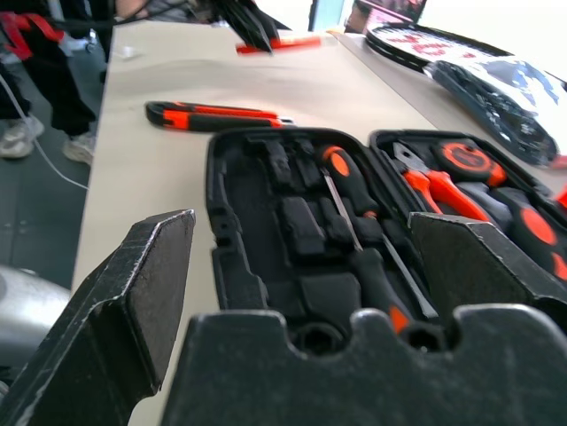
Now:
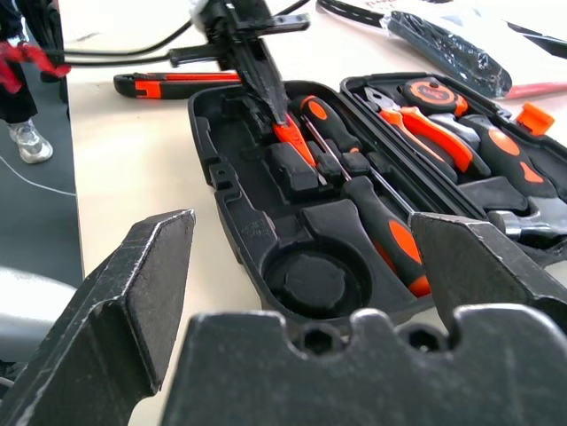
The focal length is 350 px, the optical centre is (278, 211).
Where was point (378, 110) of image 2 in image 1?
[404, 171]
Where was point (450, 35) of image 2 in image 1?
[496, 93]
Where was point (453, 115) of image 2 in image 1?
[485, 186]
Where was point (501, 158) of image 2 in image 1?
[532, 245]
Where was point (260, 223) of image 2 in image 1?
[251, 289]
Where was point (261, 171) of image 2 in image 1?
[269, 224]
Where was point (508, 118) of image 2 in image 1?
[545, 197]
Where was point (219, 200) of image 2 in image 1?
[214, 258]
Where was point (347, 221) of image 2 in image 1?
[345, 300]
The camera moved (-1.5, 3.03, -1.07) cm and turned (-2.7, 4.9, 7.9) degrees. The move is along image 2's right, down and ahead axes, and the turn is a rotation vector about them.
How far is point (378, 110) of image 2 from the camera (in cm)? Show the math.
Same point in image 1: (404, 171)
Lens distortion: small
Corrected for the turn = (404, 171) rotated by (2.7, -4.9, -7.9) degrees = (364, 141)
Shift in y = 141 - 110 = 31 px
Pixels from centre = 141 - 211 = -70 px
Depth = (focal length * move down - pixels from centre * move ahead) / shift = (350 * 3.03 - (-70) * (-1.07)) / 31 = (1060.5 - 74.9) / 31 = 985.6 / 31 = 31.8 cm
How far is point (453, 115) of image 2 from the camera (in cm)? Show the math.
Same point in image 1: (485, 186)
Lens distortion: small
Corrected for the turn = (485, 186) rotated by (2.7, -4.9, -7.9) degrees = (441, 146)
Shift in y = 146 - 115 = 31 px
Pixels from centre = 146 - 211 = -65 px
Depth = (focal length * move down - pixels from centre * move ahead) / shift = (350 * 3.03 - (-65) * (-1.07)) / 31 = (1060.5 - 69.55) / 31 = 990.95 / 31 = 32.0 cm
